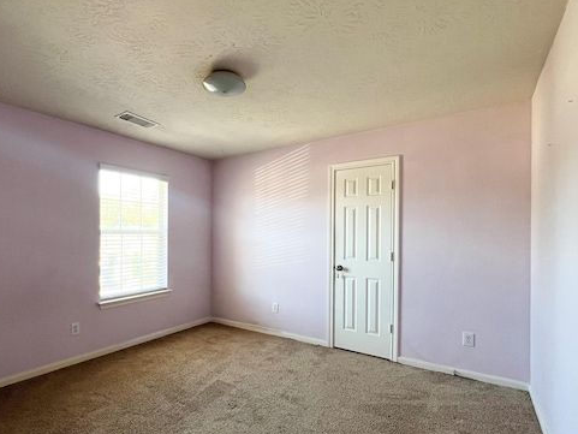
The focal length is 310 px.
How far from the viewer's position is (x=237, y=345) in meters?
3.54

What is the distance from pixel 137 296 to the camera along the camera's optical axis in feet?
11.3

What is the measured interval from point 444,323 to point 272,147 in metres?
2.76

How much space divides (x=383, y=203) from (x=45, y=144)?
340 centimetres

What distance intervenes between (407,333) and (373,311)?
14.9 inches

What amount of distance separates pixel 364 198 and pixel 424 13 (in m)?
2.00

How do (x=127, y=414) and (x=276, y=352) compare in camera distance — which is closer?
(x=127, y=414)

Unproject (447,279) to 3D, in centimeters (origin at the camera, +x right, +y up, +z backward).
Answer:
(147, -61, -312)

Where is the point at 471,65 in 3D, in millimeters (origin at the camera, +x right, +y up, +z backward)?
(1174, 981, -2283)

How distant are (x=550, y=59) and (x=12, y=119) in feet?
13.1

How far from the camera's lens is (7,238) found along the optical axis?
2.43 metres

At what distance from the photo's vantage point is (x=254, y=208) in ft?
14.0

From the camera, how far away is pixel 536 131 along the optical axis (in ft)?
8.85

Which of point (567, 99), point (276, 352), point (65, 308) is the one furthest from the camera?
point (276, 352)

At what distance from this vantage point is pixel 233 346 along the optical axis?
349 centimetres

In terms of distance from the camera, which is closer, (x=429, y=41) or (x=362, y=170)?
(x=429, y=41)

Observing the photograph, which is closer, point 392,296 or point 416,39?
point 416,39

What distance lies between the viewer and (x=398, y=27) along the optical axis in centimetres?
182

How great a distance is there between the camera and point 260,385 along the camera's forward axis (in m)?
2.61

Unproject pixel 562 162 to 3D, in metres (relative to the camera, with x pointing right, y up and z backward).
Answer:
(1.44, 0.28, -1.88)

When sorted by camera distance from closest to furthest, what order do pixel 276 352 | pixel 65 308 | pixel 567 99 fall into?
1. pixel 567 99
2. pixel 65 308
3. pixel 276 352

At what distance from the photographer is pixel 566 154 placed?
1.82 m

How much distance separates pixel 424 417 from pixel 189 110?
3.09m
